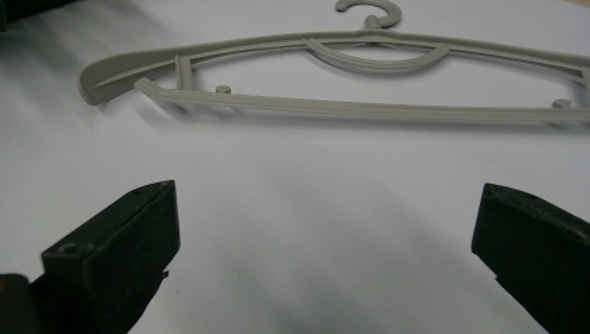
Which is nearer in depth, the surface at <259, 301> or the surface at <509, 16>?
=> the surface at <259, 301>
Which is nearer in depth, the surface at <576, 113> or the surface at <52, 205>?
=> the surface at <52, 205>
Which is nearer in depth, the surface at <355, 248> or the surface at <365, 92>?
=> the surface at <355, 248>
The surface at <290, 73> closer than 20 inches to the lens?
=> yes
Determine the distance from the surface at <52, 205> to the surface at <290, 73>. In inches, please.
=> 7.1 inches
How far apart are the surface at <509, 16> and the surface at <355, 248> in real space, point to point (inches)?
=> 12.1 inches
